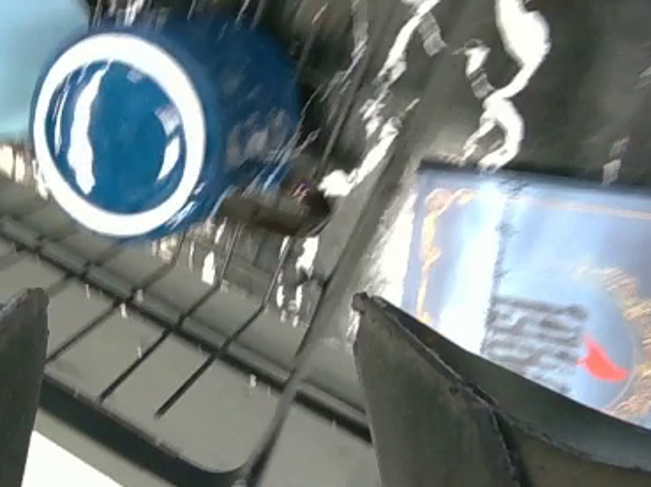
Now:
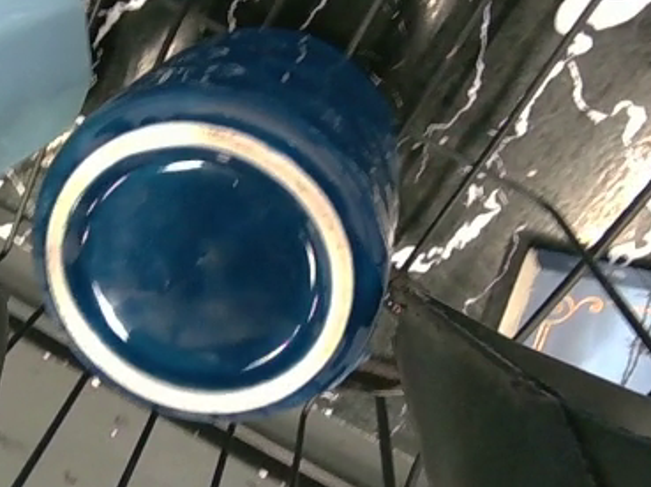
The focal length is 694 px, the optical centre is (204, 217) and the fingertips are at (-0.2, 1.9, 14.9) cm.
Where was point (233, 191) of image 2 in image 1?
[135, 80]
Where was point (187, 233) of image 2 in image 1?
[113, 110]
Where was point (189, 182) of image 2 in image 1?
[112, 77]
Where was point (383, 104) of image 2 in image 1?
[278, 58]
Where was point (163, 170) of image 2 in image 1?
[98, 72]
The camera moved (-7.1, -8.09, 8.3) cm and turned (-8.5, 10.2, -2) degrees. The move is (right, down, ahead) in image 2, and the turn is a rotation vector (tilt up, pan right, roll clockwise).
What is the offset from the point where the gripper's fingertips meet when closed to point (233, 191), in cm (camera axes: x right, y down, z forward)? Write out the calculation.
Match in image 1: (135, 80)
Lens distortion: small
Corrected for the turn = (135, 80) rotated by (8.5, -10.2, 2) degrees = (8, -43)
Disparity in y = -43 - 191 = -234 px
Pixels from centre = -43 - 217 = -260 px
Depth = (focal length * move down - pixels from centre * move ahead) / disparity = (694 * (-8.09) - (-260) * 8.3) / (-234) = (-5614.46 - (-2158)) / (-234) = -3456.46 / (-234) = 14.8 cm
Right of the camera = (x - centre x) * depth / focal length = (233 - 204) * 14.8 / 694 = 0.6 cm
Down from the camera = (y - centre y) * depth / focal length = (191 - 217) * 14.8 / 694 = -0.6 cm
From the fingertips = (right, down, depth) - fingertips = (0.6, -0.6, 14.8) - (-0.2, 1.9, 14.9) = (0.8, -2.5, -0.1) cm
Between the fingers? no
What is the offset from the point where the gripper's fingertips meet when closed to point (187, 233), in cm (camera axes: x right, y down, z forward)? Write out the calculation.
Match in image 1: (113, 110)
Lens distortion: small
Corrected for the turn = (113, 110) rotated by (8.5, -10.2, 2) degrees = (-17, -11)
Disparity in y = -11 - 233 = -244 px
Pixels from centre = -11 - 217 = -228 px
Depth = (focal length * move down - pixels from centre * move ahead) / disparity = (694 * (-8.09) - (-228) * 8.3) / (-244) = (-5614.46 - (-1892.4)) / (-244) = -3722.06 / (-244) = 15.3 cm
Right of the camera = (x - centre x) * depth / focal length = (187 - 204) * 15.3 / 694 = -0.4 cm
Down from the camera = (y - centre y) * depth / focal length = (233 - 217) * 15.3 / 694 = 0.4 cm
From the fingertips = (right, down, depth) - fingertips = (-0.4, 0.4, 15.3) - (-0.2, 1.9, 14.9) = (-0.2, -1.5, 0.4) cm
Between the fingers? maybe
